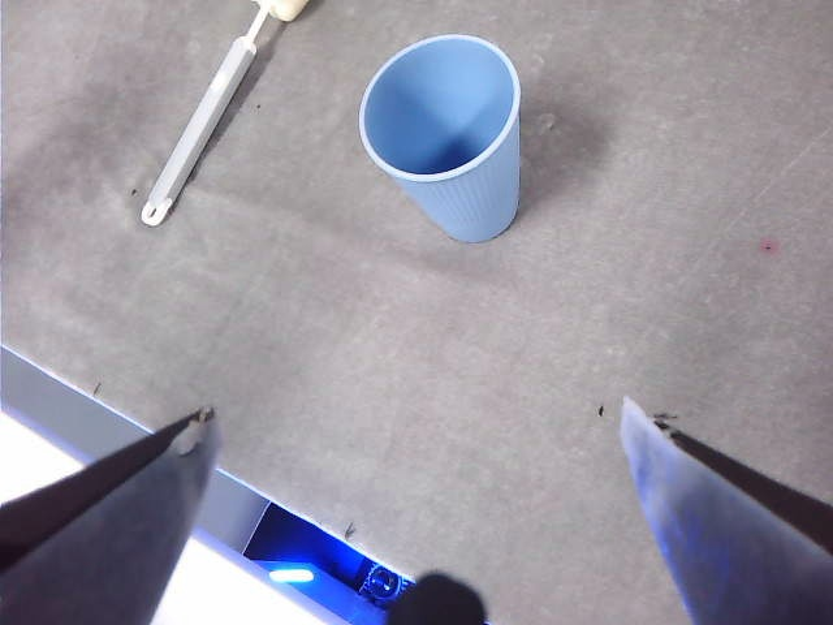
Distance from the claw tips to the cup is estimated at 26.2 centimetres.
